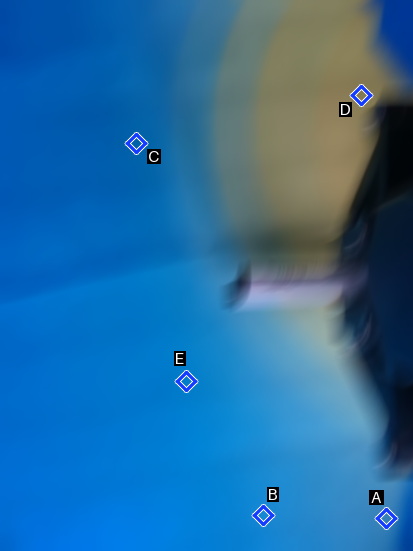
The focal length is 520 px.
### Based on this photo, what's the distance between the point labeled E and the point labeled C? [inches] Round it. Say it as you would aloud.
Seven inches

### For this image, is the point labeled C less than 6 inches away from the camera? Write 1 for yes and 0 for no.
0

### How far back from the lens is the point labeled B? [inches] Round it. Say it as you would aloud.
Fifteen inches

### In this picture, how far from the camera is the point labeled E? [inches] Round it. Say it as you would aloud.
Fifteen inches

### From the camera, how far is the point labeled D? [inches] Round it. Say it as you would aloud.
Sixteen inches

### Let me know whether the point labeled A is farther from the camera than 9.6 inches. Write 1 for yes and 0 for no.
1

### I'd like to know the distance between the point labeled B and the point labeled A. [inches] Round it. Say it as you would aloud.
Four inches

